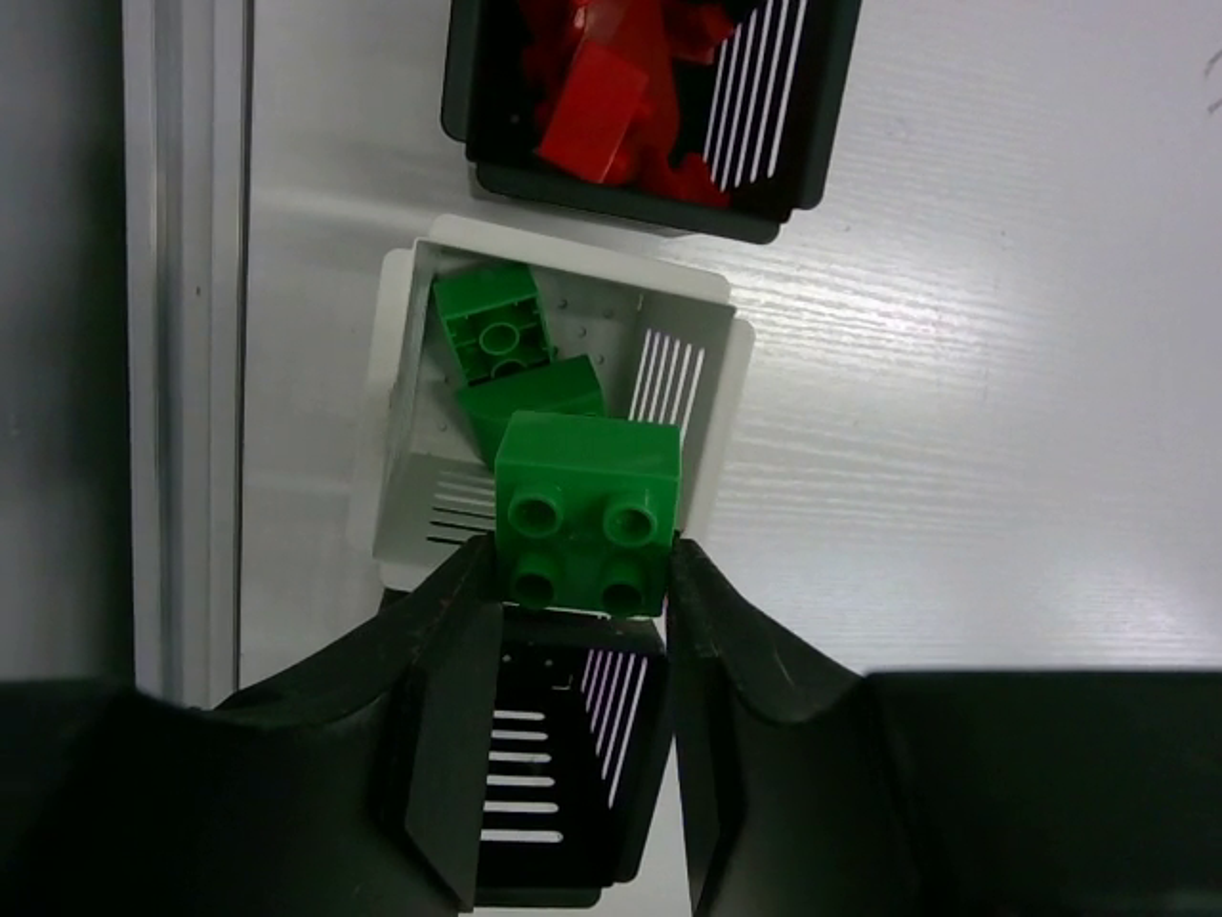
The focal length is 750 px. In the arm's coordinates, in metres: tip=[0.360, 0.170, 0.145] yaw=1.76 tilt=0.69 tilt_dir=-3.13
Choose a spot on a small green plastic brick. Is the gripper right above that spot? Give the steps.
Small green plastic brick: at (587, 486)
Spot straight below the gripper: (584, 552)
Error right in the image ≈ -0.001 m
Error up in the image ≈ 0.016 m
Image right, in the arm's axes = (cos(yaw), sin(yaw)) = (cos(1.76), sin(1.76)) = (-0.188, 0.982)
Image up, in the arm's axes = (-sin(yaw), cos(yaw)) = (-0.982, -0.188)
Move = error right × image right + error up × image up = -0.001 × (-0.188, 0.982) + 0.016 × (-0.982, -0.188) = (-0.016, -0.004) m
Goal = tip + move = (0.360, 0.170) + (-0.016, -0.004) = (0.344, 0.166) m
Length of the move = √((-0.016)² + (-0.004)²) = 0.016 m
Lined up (within 0.02 m)? 0.016 < 0.02, so yes
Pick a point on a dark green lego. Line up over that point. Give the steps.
Dark green lego: at (562, 386)
Spot straight below the gripper: (584, 552)
Error right in the image ≈ 0.004 m
Error up in the image ≈ 0.022 m
Image right, in the arm's axes = (cos(yaw), sin(yaw)) = (cos(1.76), sin(1.76)) = (-0.188, 0.982)
Image up, in the arm's axes = (-sin(yaw), cos(yaw)) = (-0.982, -0.188)
Move = error right × image right + error up × image up = 0.004 × (-0.188, 0.982) + 0.022 × (-0.982, -0.188) = (-0.022, 0.000) m
Goal = tip + move = (0.360, 0.170) + (-0.022, 0.000) = (0.338, 0.170) m
Length of the move = √((-0.022)² + 0.000²) = 0.022 m
Lined up before the move (within 0.02 m)? 0.022 ≥ 0.02, so no
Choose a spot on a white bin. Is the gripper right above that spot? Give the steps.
White bin: at (663, 339)
Spot straight below the gripper: (584, 552)
Error right in the image ≈ 0.035 m
Error up in the image ≈ 0.038 m
Image right, in the arm's axes = (cos(yaw), sin(yaw)) = (cos(1.76), sin(1.76)) = (-0.188, 0.982)
Image up, in the arm's axes = (-sin(yaw), cos(yaw)) = (-0.982, -0.188)
Move = error right × image right + error up × image up = 0.035 × (-0.188, 0.982) + 0.038 × (-0.982, -0.188) = (-0.044, 0.027) m
Goal = tip + move = (0.360, 0.170) + (-0.044, 0.027) = (0.316, 0.197) m
Length of the move = √((-0.044)² + 0.027²) = 0.052 m
Lined up (within 0.02 m)? 0.052 ≥ 0.02, so no
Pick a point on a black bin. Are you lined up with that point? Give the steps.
Black bin: at (760, 109)
Spot straight below the gripper: (584, 552)
Error right in the image ≈ 0.054 m
Error up in the image ≈ 0.099 m
Image right, in the arm's axes = (cos(yaw), sin(yaw)) = (cos(1.76), sin(1.76)) = (-0.188, 0.982)
Image up, in the arm's axes = (-sin(yaw), cos(yaw)) = (-0.982, -0.188)
Move = error right × image right + error up × image up = 0.054 × (-0.188, 0.982) + 0.099 × (-0.982, -0.188) = (-0.107, 0.034) m
Goal = tip + move = (0.360, 0.170) + (-0.107, 0.034) = (0.253, 0.204) m
Length of the move = √((-0.107)² + 0.034²) = 0.112 m
Lined up (within 0.02 m)? 0.112 ≥ 0.02, so no
